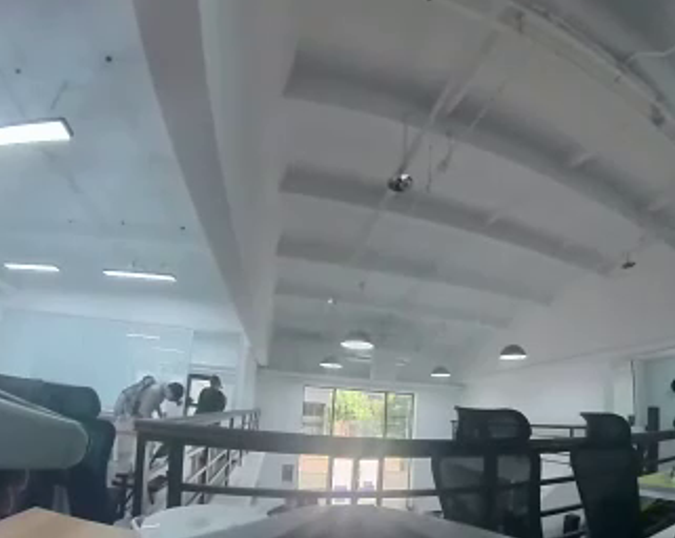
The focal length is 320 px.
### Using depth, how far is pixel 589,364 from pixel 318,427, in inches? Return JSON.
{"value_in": 205.4}

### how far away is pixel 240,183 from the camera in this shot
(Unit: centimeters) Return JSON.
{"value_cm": 208.5}

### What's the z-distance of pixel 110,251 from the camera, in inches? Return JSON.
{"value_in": 210.4}

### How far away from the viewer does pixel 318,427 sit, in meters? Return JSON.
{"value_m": 5.310}

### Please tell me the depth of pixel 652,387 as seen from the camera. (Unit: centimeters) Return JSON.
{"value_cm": 382.5}

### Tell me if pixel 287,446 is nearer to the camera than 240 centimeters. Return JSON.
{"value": true}

